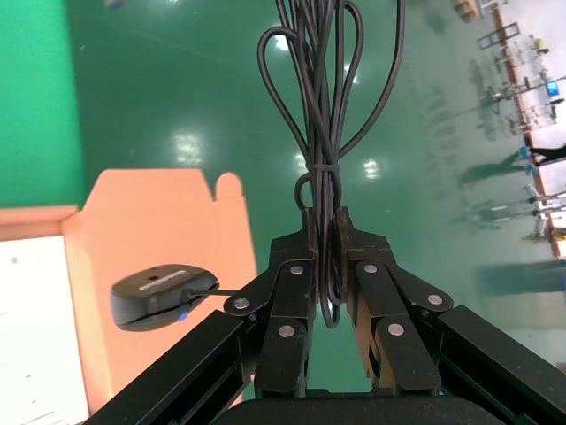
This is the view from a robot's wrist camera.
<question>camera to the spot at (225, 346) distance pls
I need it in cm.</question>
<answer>9.0 cm</answer>
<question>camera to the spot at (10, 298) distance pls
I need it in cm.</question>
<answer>41.9 cm</answer>
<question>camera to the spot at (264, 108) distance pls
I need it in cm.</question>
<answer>81.8 cm</answer>
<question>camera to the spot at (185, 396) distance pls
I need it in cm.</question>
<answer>8.0 cm</answer>
